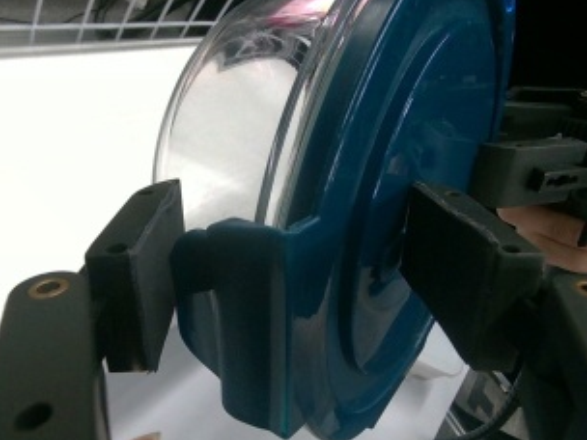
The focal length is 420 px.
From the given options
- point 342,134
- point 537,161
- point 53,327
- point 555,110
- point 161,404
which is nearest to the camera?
point 53,327

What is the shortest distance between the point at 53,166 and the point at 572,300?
1.287 feet

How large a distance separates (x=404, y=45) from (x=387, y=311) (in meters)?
0.082

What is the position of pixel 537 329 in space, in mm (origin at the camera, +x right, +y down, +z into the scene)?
(44, 20, 78)

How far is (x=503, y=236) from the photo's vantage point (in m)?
0.084

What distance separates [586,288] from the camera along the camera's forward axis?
7.8cm

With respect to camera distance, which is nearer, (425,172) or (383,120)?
(383,120)

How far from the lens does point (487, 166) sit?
0.157 m

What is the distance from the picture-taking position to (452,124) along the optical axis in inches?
5.35

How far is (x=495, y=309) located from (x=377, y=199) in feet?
0.109

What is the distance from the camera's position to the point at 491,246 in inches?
3.24

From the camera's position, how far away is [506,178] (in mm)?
155

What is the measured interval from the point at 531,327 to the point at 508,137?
16.1 centimetres

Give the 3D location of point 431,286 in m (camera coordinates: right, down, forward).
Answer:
(0.033, 0.016, 0.104)

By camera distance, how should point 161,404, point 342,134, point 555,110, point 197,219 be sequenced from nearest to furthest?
point 342,134 < point 197,219 < point 555,110 < point 161,404

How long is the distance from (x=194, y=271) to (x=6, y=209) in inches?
12.43

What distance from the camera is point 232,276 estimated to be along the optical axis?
0.085 metres

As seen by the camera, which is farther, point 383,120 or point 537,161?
point 537,161

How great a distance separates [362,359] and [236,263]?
6.6cm

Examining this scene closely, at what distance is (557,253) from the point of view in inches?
9.22

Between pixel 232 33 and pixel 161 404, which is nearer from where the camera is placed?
pixel 232 33

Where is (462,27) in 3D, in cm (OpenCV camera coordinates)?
(4.5, -5.1, 11.4)

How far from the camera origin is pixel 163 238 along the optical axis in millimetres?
89
